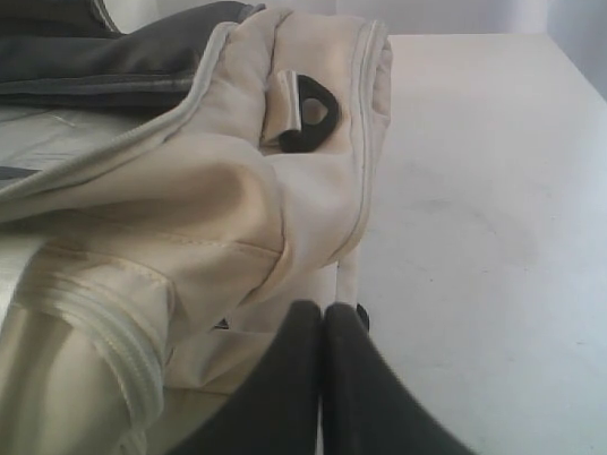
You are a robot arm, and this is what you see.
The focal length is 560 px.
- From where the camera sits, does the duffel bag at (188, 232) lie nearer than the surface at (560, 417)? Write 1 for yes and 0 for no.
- 1
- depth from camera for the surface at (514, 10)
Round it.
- 73 cm
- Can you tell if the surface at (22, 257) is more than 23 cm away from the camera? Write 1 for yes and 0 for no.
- 0
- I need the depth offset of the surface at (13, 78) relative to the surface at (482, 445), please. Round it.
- 11 cm
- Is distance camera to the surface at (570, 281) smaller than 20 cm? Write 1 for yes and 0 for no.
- 0
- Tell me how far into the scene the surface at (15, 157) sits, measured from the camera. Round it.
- 34 cm
